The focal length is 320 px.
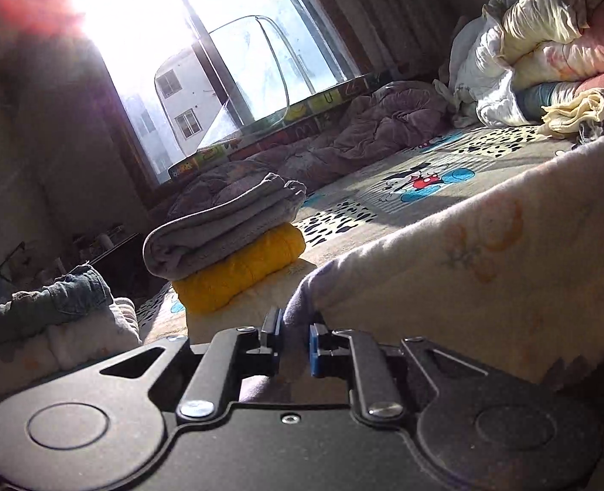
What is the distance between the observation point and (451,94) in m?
1.222

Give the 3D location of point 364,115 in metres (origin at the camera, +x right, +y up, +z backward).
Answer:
(0.319, 0.652, -1.482)

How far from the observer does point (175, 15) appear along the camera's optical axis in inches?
56.88

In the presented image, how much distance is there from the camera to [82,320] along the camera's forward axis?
0.275 meters

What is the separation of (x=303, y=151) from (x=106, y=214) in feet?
4.071

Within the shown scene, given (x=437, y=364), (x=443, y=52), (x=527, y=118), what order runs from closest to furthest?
1. (x=437, y=364)
2. (x=527, y=118)
3. (x=443, y=52)

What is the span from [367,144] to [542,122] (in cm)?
80.0

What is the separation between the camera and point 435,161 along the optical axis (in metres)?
0.854

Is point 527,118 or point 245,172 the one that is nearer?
point 527,118

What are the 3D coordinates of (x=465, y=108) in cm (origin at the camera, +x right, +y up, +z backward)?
(70.3, 58.0, -113.9)

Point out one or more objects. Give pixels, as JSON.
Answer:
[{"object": "cream printed fleece garment", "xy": [483, 257]}]

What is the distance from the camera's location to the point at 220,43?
5.002 feet

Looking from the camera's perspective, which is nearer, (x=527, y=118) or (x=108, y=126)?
(x=527, y=118)

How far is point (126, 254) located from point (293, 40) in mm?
1549

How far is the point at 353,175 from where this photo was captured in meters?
1.246

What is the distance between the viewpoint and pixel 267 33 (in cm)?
147.2

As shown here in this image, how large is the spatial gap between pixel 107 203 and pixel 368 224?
1.678m

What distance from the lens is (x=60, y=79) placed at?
4.625 ft
